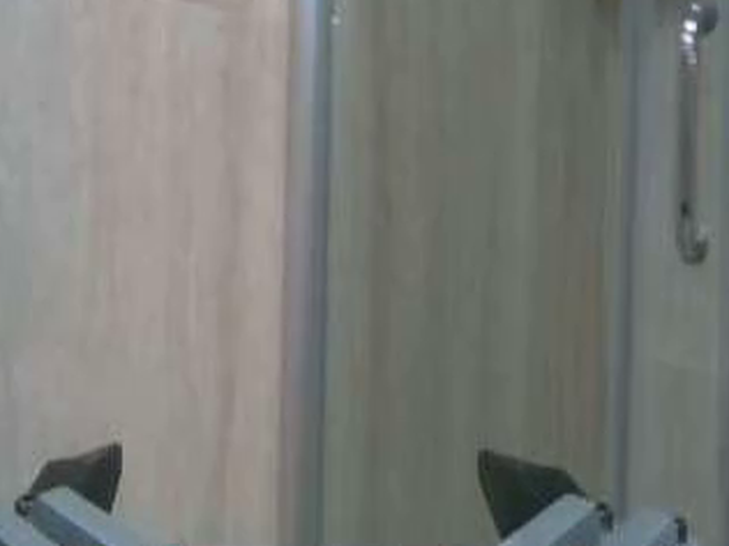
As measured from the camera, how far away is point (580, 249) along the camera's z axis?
0.68m

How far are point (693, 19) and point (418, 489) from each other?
1.329ft

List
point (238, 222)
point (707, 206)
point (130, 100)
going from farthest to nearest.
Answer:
point (238, 222) > point (130, 100) > point (707, 206)

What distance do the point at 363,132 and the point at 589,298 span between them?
28.3 cm

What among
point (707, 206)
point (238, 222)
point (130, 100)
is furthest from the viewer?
point (238, 222)

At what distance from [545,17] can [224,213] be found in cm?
36.4

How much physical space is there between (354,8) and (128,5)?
0.834 ft

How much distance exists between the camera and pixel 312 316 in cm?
85.7

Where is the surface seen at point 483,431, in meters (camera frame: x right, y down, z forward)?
(0.109, 0.111, 0.744)

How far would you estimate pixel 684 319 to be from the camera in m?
0.65

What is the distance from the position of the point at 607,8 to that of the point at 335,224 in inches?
13.14

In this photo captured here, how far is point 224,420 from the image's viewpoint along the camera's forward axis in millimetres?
842

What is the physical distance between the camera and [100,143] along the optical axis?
715 millimetres

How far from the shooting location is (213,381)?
82.8cm

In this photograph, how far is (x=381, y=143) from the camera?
818 millimetres

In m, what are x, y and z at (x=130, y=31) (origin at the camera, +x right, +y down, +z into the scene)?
(-0.237, -0.185, 0.734)

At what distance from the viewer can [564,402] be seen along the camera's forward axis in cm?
68.8

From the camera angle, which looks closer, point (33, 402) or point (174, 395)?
point (33, 402)

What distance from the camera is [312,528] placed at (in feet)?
2.84

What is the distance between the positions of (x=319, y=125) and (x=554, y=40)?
10.89 inches

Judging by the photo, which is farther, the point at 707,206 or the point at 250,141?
the point at 250,141

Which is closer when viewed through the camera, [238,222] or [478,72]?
[478,72]

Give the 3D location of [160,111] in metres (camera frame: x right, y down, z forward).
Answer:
(-0.213, -0.128, 0.763)
